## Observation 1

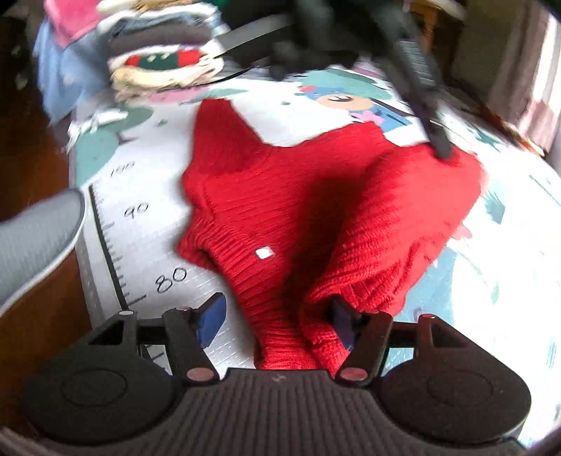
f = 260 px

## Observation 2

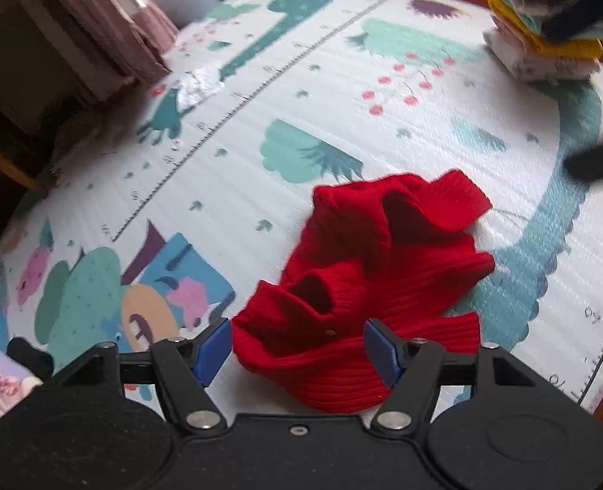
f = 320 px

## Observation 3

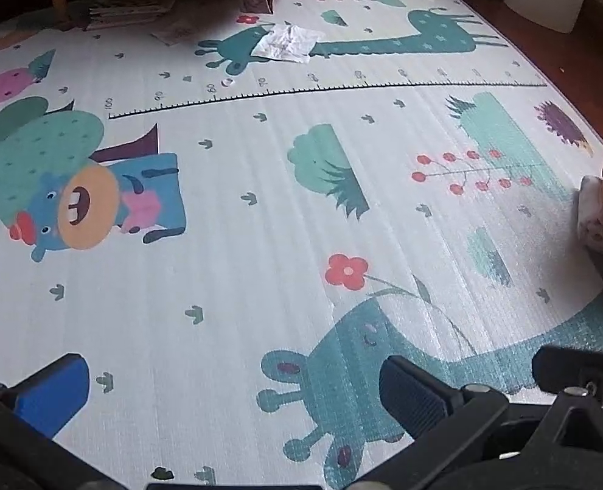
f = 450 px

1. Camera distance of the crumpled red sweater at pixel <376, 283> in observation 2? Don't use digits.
Thirty-two centimetres.
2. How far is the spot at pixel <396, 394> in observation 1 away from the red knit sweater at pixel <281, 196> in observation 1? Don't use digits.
Twenty-three centimetres.
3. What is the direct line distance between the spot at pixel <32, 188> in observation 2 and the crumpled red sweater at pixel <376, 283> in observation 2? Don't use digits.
One hundred three centimetres.
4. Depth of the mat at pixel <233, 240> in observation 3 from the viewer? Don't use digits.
Sixty centimetres.
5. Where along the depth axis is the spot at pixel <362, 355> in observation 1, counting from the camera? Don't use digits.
Seven centimetres.
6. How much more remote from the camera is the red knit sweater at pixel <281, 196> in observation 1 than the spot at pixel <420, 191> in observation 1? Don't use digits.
Nine centimetres.
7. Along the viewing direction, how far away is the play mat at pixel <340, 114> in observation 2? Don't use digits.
Fifty-two centimetres.
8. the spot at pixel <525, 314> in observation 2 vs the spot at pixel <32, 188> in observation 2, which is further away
The spot at pixel <32, 188> in observation 2.
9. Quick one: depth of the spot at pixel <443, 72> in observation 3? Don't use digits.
Ninety-two centimetres.
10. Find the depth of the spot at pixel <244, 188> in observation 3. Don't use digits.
Sixty-six centimetres.
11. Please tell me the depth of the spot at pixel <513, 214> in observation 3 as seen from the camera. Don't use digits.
Sixty-eight centimetres.
